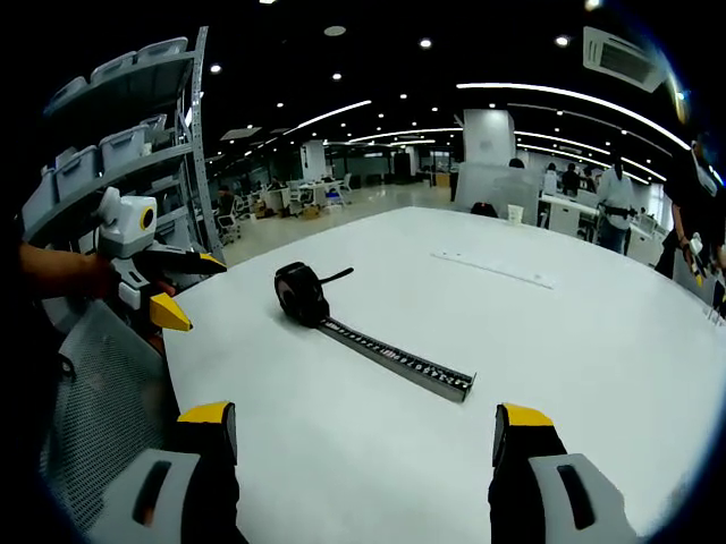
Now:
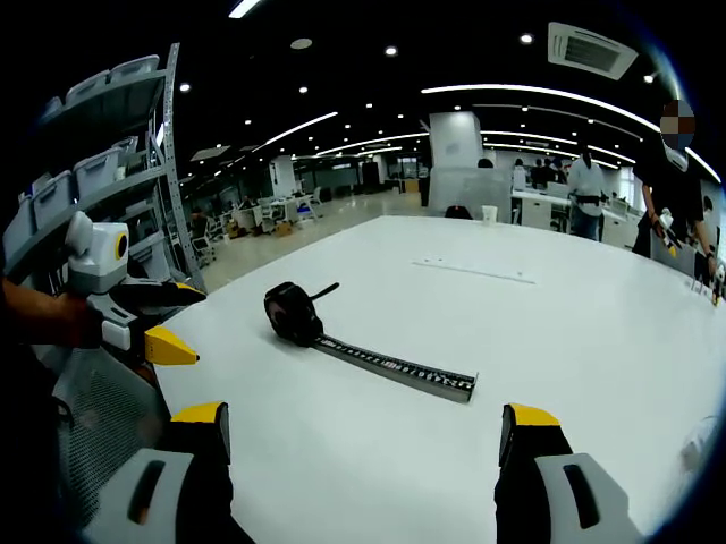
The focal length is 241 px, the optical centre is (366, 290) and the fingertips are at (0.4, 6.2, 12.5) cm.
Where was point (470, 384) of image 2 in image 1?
[467, 384]
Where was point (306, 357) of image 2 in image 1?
[310, 338]
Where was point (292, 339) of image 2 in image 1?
[298, 318]
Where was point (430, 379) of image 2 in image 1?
[427, 373]
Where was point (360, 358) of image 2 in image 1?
[360, 344]
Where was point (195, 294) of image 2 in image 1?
[217, 265]
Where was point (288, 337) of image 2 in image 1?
[295, 316]
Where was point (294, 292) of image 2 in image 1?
[303, 273]
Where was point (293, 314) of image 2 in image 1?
[300, 294]
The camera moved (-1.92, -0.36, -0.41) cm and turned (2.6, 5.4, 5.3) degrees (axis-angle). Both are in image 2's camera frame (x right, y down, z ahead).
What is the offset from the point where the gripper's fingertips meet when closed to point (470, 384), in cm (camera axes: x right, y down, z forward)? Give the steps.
Same point in image 1: (467, 384)
Lens distortion: large, but it has little effect on this depth
Without the rotation = (467, 384) rotated by (-2.6, -5.4, -5.3) degrees = (451, 385)
Disparity in x = 451 - 470 = -19 px
Pixels from centre = 451 - 366 = 85 px
Depth = (focal length · move right - pixels from centre · move ahead) / disparity = (241 · (-1.92) - 85 · (-0.41)) / (-19) = (-462.72 - (-34.85)) / (-19) = -427.87 / (-19) = 22.5 cm
Right of the camera ≈ 11.0 cm
Down from the camera ≈ 10.0 cm
Offset = (right, down, depth) - fingertips = (11.0, 10.0, 22.5) - (0.4, 6.2, 12.5) = (10.6, 3.8, 10.0) cm
Between the fingers? no
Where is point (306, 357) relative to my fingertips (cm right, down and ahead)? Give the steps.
Same point in image 1: (310, 338)
Lens distortion: small
Without the rotation = (310, 338) rotated by (-2.6, -5.4, -5.3) degrees = (290, 357)
Disparity in x = 290 - 306 = -16 px
Pixels from centre = 290 - 366 = -76 px
Depth = (focal length · move right - pixels from centre · move ahead) / disparity = (241 · (-1.92) - (-76) · (-0.41)) / (-16) = (-462.72 - 31.16) / (-16) = -493.88 / (-16) = 30.9 cm
Right of the camera ≈ -8.1 cm
Down from the camera ≈ 9.1 cm
Offset = (right, down, depth) - fingertips = (-8.1, 9.1, 30.9) - (0.4, 6.2, 12.5) = (-8.5, 2.9, 18.4) cm
Between the fingers? no
